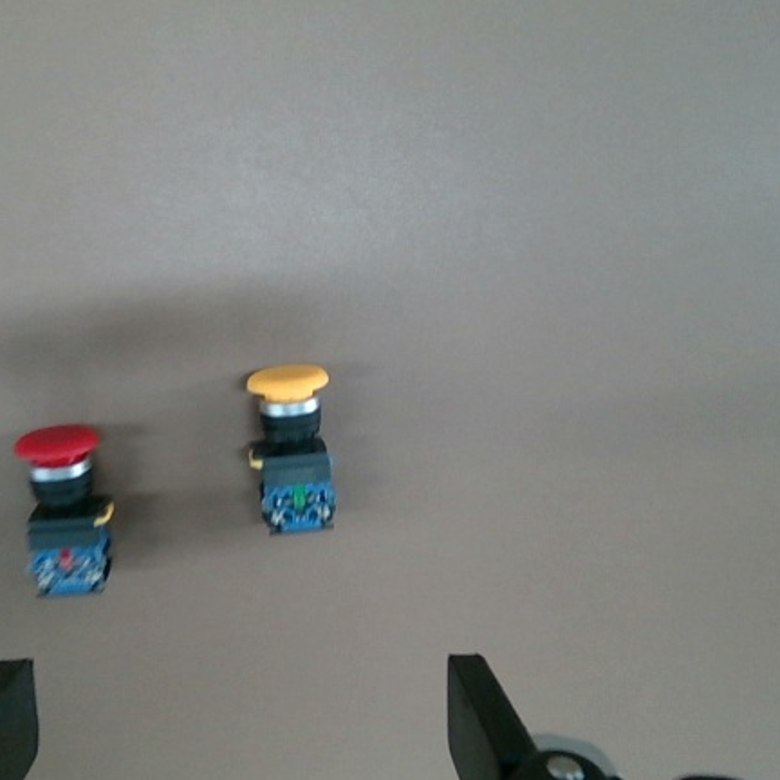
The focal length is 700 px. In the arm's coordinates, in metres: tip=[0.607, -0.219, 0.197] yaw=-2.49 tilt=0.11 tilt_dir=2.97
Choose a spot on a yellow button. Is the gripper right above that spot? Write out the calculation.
Yellow button: pixel (287, 452)
Going straight down, the gripper lands at: (233, 453)
Error right in the image ≈ 0.026 m
Error up in the image ≈ 0.006 m
Image right, in the arm's axes = (cos(yaw), sin(yaw)) = (cos(-2.49), sin(-2.49)) = (-0.795, -0.606)
Image up, in the arm's axes = (-sin(yaw), cos(yaw)) = (0.606, -0.795)
Move = error right × image right + error up × image up = 0.026 × (-0.795, -0.606) + 0.006 × (0.606, -0.795) = (-0.017, -0.021) m
Target = tip + move = (0.607, -0.219) + (-0.017, -0.021) = (0.590, -0.240) m
Length of the move = √((-0.017)² + (-0.021)²) = 0.027 m
Lined up (within 0.02 m)? 0.027 ≥ 0.02, so no
